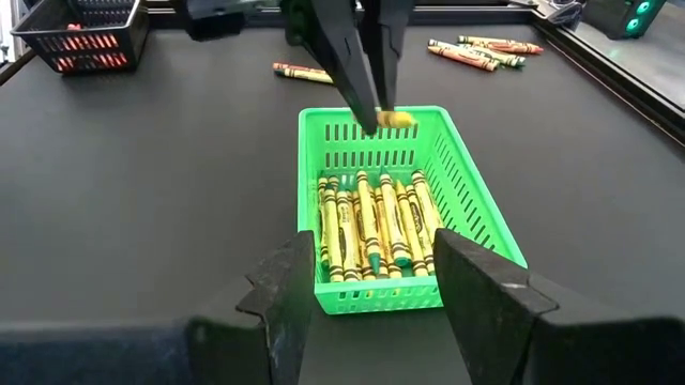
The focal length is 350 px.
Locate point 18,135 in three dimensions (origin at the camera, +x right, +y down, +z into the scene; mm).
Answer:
(-305, -53, 326)

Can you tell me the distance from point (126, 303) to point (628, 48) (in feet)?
10.83

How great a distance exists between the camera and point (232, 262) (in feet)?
0.77

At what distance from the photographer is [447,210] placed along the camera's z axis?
248 millimetres

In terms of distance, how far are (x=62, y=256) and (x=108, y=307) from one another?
0.06m

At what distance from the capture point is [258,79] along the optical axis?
41.1 centimetres

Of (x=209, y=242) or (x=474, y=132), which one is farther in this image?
(x=474, y=132)

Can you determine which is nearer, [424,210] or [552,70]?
[424,210]

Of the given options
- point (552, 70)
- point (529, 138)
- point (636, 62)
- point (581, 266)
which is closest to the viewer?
point (581, 266)

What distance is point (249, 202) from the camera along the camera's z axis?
0.900ft

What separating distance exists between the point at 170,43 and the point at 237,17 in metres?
0.34

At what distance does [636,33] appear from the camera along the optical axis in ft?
8.41

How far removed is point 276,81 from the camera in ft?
1.34

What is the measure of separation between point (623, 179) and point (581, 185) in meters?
0.04

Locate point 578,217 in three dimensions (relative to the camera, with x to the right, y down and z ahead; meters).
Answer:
(0.186, 0.021, 0.273)

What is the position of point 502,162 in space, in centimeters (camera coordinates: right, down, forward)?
(14.7, -2.7, 31.8)

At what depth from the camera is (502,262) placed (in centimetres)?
7.8

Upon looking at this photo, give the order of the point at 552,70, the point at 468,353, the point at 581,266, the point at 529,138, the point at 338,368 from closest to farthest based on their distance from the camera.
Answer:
the point at 468,353, the point at 338,368, the point at 581,266, the point at 529,138, the point at 552,70

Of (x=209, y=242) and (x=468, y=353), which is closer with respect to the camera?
(x=468, y=353)

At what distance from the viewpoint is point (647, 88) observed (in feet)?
1.26

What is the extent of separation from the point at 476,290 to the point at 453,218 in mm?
170

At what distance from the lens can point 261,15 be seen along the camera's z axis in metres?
0.51

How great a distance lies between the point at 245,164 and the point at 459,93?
0.26 metres
